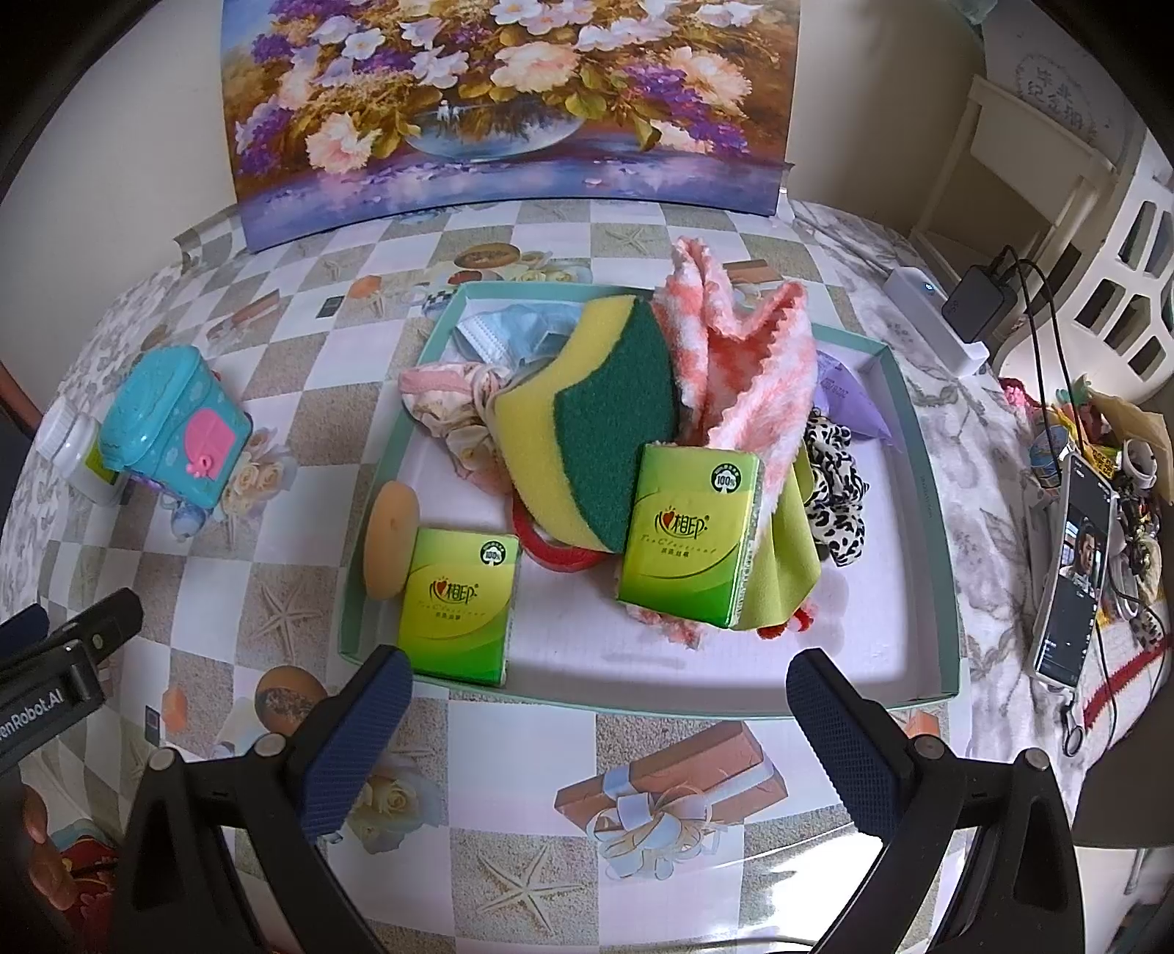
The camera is 20.5 centimeters above the table.
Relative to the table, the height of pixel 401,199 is 1.7 centimeters.
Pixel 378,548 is 5.0 centimeters above the table.
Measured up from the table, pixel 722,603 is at 5.3 centimeters.
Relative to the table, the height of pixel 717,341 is 5.8 centimeters.
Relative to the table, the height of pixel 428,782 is 0.0 centimeters.
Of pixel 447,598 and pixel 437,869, pixel 447,598 is higher.
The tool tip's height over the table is 7.2 centimeters.
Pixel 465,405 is 3.5 centimeters above the table.
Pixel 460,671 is 2.4 centimeters above the table.
